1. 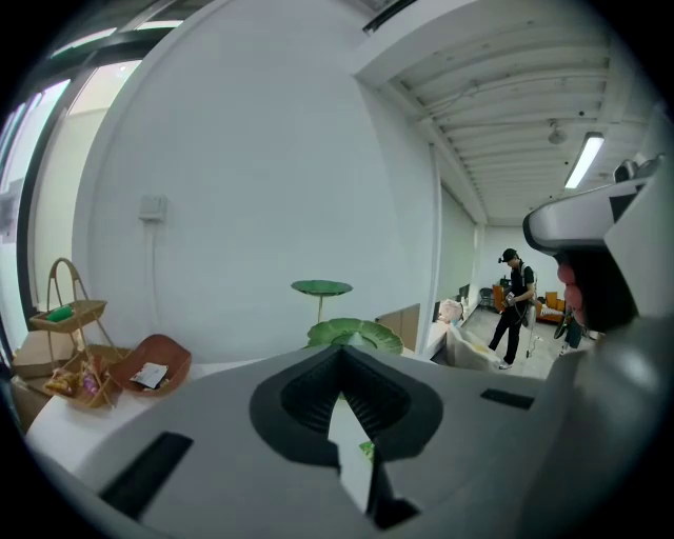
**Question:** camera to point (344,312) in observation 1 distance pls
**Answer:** ~83.9 centimetres

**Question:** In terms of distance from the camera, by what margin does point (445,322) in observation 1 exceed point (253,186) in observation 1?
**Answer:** ~183.5 centimetres

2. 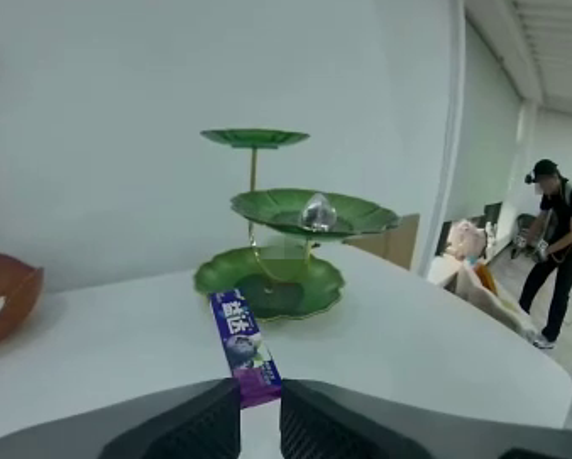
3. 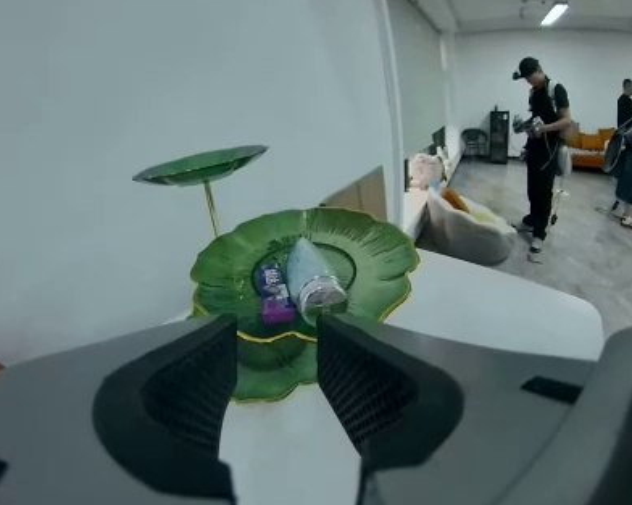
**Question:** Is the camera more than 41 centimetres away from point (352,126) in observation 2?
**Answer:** Yes

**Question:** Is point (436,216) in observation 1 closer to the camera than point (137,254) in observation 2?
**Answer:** No

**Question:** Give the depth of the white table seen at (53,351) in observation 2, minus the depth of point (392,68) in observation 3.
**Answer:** -94.8 centimetres

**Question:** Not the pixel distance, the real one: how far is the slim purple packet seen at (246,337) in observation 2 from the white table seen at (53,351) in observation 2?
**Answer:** ~34.9 centimetres

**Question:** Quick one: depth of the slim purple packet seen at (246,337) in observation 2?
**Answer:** ~11.9 centimetres

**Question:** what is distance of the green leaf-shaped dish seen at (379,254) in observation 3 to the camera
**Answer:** ~23.9 centimetres

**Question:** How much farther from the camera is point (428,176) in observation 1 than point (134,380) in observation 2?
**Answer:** 108.2 centimetres

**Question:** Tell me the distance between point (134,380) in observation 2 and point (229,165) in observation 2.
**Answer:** ~54.2 centimetres

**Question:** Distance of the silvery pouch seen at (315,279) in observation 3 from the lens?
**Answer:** ~16.9 centimetres

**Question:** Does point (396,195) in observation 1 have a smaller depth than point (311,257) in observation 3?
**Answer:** No

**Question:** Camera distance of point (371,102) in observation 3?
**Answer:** ~111.2 centimetres

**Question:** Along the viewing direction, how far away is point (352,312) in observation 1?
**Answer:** ~87.0 centimetres

